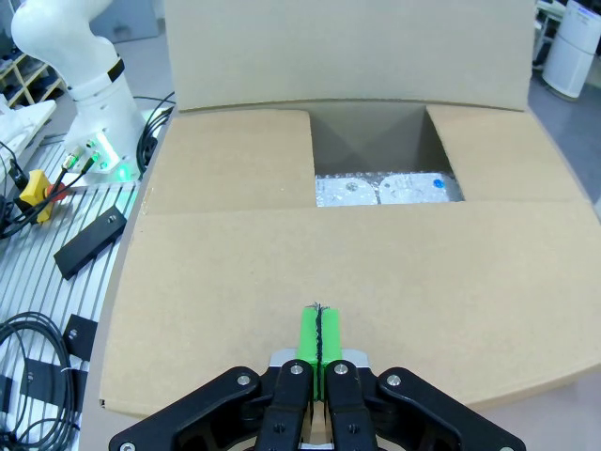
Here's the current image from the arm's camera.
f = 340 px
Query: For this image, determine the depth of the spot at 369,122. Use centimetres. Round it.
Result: about 30cm
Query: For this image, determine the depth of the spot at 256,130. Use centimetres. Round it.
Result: about 27cm
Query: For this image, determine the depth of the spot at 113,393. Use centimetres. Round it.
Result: about 14cm
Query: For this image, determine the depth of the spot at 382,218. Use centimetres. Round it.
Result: about 20cm
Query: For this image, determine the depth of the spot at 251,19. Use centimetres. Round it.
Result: about 24cm
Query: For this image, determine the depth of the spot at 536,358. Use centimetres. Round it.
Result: about 14cm
